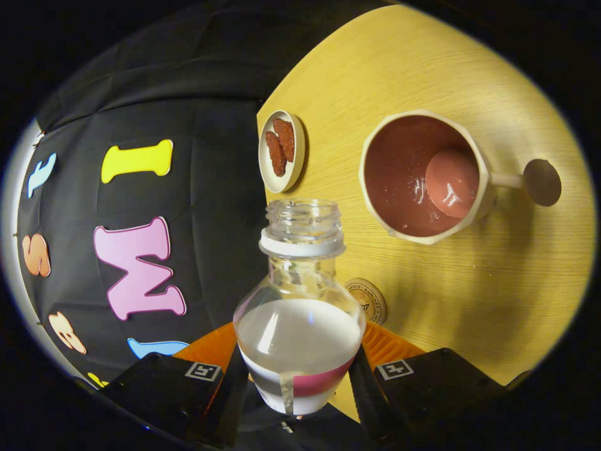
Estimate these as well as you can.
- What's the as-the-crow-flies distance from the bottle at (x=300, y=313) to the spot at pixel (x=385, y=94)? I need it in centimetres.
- 30.2 cm
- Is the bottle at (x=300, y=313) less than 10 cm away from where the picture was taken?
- Yep
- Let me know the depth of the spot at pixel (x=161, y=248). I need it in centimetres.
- 53.3 cm
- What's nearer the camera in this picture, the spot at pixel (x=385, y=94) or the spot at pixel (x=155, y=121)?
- The spot at pixel (x=385, y=94)
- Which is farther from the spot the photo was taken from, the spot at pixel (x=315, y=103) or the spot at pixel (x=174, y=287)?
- The spot at pixel (x=174, y=287)
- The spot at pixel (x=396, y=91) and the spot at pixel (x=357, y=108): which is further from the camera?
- The spot at pixel (x=357, y=108)
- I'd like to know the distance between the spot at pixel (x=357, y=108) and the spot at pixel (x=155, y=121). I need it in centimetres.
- 78.4 cm
